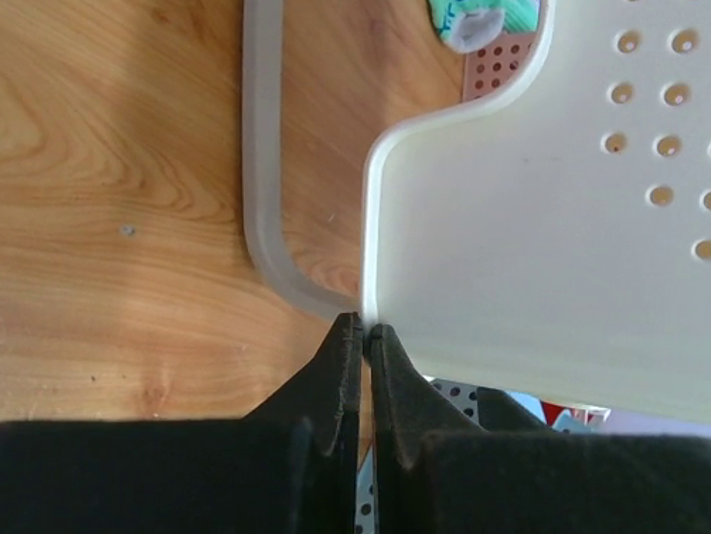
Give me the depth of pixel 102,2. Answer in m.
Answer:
Roughly 0.217 metres.
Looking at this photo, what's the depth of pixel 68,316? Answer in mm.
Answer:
Roughly 216 millimetres.
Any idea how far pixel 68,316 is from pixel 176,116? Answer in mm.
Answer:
Roughly 99 millimetres.
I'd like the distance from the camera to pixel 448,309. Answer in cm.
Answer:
Roughly 14.4 centimetres.
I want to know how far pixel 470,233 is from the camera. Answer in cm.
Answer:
Roughly 13.9 centimetres.
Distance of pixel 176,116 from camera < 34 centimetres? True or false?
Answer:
True.
